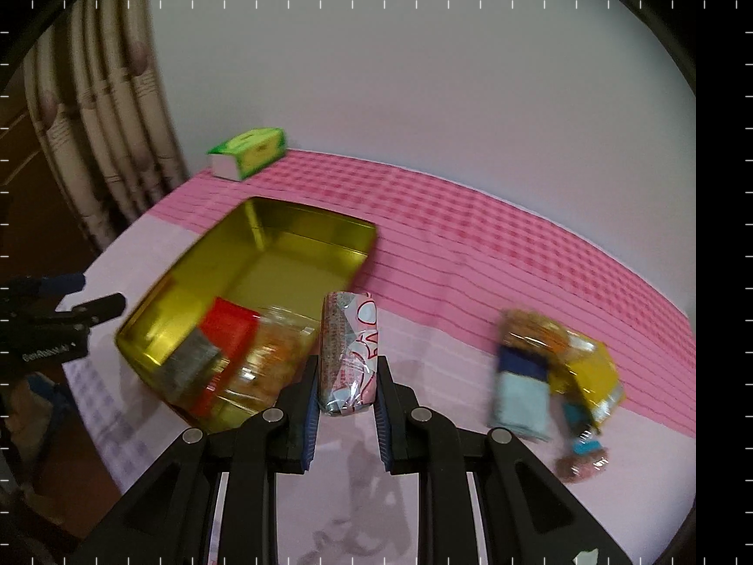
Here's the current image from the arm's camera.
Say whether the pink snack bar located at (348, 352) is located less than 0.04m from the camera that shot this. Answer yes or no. No.
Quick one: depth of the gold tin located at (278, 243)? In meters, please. 0.308m.
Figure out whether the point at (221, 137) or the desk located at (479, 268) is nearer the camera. The desk located at (479, 268).
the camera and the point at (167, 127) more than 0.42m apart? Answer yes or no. Yes.
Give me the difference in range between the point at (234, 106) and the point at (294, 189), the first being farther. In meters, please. 0.083m.
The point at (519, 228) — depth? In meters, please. 0.329m.
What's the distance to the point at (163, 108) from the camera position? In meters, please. 0.549m.
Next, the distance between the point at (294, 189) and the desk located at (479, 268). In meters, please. 0.294m.
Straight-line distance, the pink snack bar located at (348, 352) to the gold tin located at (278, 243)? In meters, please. 0.239m.
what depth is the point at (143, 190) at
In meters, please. 0.654m.
